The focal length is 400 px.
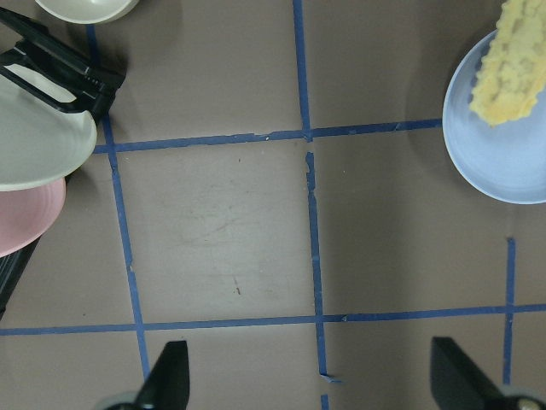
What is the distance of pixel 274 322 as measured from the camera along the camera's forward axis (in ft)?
1.718

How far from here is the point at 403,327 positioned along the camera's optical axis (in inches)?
20.29

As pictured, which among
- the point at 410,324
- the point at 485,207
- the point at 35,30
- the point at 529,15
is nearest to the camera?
the point at 529,15

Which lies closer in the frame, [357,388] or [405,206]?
[405,206]

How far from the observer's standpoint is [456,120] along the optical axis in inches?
17.62

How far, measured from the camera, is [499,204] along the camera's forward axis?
18.78 inches

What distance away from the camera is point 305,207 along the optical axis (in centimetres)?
48.9

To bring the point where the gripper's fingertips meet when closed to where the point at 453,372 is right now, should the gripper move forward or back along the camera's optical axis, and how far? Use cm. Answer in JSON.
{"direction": "back", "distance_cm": 3.5}

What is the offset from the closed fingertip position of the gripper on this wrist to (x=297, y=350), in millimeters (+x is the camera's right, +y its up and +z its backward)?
(17, -135, -370)

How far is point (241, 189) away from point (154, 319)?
214 millimetres

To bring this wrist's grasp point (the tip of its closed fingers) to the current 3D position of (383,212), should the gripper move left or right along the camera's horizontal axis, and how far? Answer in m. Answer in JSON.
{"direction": "right", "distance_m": 0.120}

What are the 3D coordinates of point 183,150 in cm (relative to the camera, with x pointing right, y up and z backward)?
(-11.1, 6.8, -48.2)

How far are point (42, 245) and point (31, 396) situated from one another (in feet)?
0.764

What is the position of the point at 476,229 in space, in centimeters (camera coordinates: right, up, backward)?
(24.6, -2.8, -48.4)

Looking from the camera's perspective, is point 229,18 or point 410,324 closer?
point 229,18

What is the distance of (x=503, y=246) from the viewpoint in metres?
0.487

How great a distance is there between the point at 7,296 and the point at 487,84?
2.105 feet

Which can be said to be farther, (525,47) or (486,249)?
(486,249)

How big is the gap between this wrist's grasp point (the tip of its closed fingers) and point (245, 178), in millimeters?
342

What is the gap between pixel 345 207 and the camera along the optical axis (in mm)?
487

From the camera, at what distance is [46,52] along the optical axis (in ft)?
1.442

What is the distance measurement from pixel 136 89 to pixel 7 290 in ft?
1.046

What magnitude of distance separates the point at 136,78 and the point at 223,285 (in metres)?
0.277

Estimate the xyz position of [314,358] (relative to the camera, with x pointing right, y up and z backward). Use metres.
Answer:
(0.052, -0.203, -0.531)

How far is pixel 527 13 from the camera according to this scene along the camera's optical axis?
0.370 m

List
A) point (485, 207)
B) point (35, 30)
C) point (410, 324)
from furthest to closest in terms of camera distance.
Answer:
point (410, 324) → point (485, 207) → point (35, 30)

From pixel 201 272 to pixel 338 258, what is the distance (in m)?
0.177
